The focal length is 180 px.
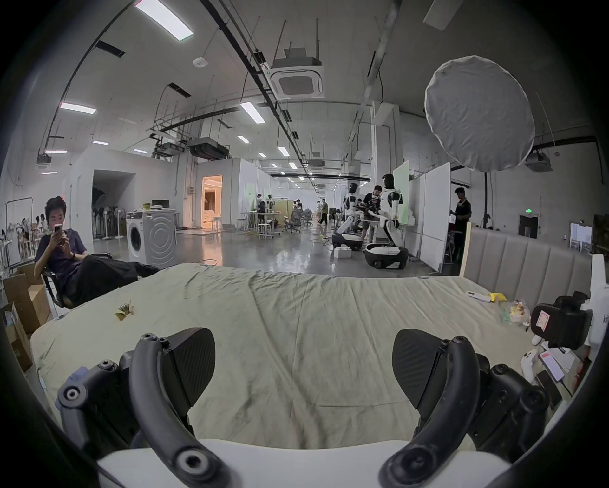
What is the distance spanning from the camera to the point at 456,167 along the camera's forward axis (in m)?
5.660

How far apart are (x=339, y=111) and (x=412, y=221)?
486.2cm

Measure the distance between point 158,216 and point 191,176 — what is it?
5.592 metres

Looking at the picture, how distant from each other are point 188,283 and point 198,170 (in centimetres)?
757.5

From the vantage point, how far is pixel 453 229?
3080mm

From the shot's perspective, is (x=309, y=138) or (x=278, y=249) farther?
(x=309, y=138)

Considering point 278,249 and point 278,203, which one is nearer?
point 278,249

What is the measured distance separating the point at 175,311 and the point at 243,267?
2.376 metres

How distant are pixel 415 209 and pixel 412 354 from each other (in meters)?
4.274

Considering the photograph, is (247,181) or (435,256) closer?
(435,256)

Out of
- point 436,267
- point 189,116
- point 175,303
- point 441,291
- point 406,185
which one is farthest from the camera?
point 189,116

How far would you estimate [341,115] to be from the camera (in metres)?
5.445

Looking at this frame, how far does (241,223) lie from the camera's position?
21.942 feet

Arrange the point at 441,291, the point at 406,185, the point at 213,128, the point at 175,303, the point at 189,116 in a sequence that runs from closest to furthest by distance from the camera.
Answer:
the point at 175,303
the point at 441,291
the point at 406,185
the point at 189,116
the point at 213,128

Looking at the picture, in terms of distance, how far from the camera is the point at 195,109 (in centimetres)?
413.3

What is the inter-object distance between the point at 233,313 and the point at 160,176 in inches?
308.29

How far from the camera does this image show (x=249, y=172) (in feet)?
22.536

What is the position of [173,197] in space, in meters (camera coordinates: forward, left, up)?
(5.945, 5.325, 1.938)

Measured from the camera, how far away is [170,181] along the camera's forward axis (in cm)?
584.8

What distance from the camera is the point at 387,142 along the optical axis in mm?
5199

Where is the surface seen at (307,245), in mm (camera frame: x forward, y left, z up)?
(4674, -72, -15)

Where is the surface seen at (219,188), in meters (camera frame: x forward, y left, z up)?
(6.583, 3.425, 2.274)

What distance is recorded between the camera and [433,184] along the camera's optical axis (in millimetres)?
2585
